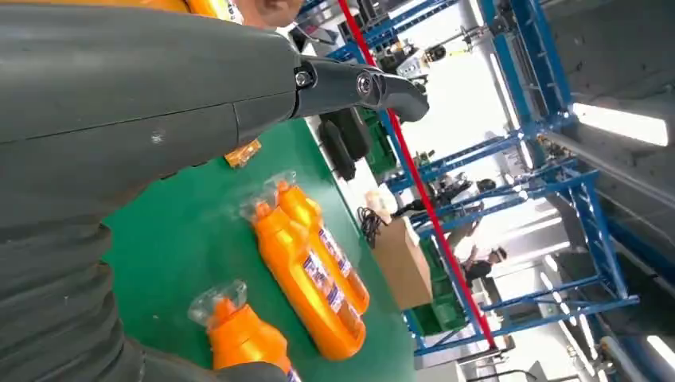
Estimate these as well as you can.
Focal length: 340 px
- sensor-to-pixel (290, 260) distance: 49 cm
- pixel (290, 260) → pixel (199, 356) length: 17 cm
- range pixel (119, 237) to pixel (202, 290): 11 cm
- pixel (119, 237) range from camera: 32 cm
